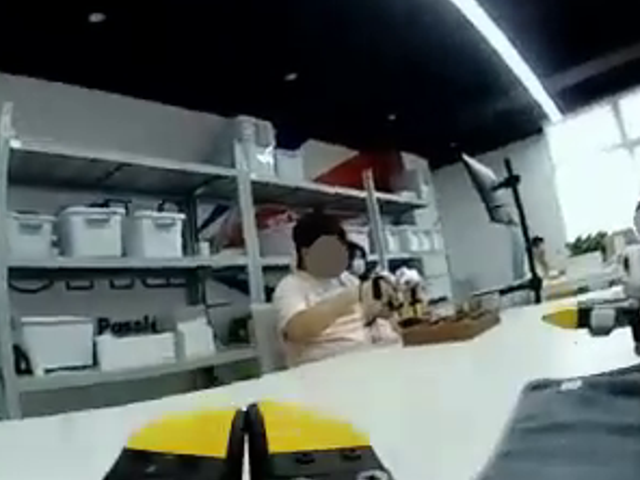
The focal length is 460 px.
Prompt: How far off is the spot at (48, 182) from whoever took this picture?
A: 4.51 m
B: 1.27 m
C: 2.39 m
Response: C

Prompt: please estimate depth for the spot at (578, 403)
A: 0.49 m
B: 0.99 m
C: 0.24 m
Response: A

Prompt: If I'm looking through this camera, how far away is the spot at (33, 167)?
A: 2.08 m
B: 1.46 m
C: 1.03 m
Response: A

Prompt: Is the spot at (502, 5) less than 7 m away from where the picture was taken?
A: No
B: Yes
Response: B

